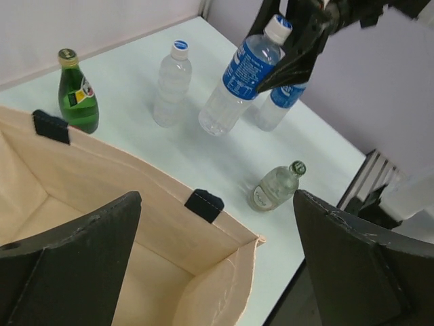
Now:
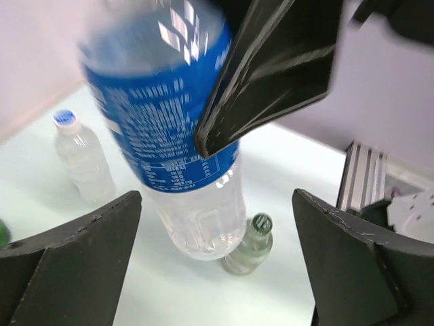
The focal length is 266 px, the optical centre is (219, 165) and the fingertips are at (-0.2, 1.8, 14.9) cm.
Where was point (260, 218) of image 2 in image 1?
[298, 163]
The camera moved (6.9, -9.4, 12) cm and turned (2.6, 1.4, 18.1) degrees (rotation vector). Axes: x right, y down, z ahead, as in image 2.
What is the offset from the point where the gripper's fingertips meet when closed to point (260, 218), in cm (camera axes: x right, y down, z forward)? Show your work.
In image 1: (298, 163)
Lens distortion: small
Without the rotation = (298, 163) rotated by (-2.6, -1.4, -18.1) degrees = (288, 152)
Disparity in y = 152 - 218 = -66 px
Pixels from centre = 152 - 165 = -13 px
Depth = (focal length * move down - pixels from centre * move ahead) / disparity = (266 * (-9.4) - (-13) * 12) / (-66) = (-2500.4 - (-156)) / (-66) = -2344.4 / (-66) = 35.5 cm
Right of the camera = (x - centre x) * depth / focal length = (260 - 219) * 35.5 / 266 = 5.5 cm
Down from the camera = (y - centre y) * depth / focal length = (218 - 165) * 35.5 / 266 = 7.1 cm
Offset = (right, down, depth) - fingertips = (5.5, 7.1, 35.5) - (-0.2, 1.8, 14.9) = (5.7, 5.3, 20.6) cm
Between the fingers? no
